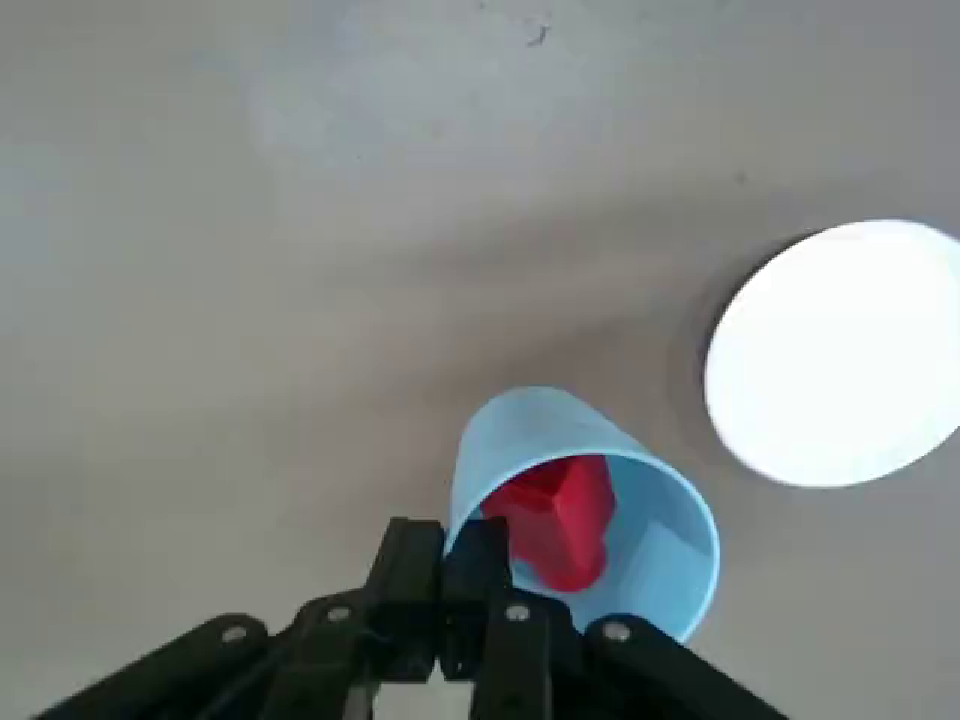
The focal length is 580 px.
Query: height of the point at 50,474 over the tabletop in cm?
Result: 0.0
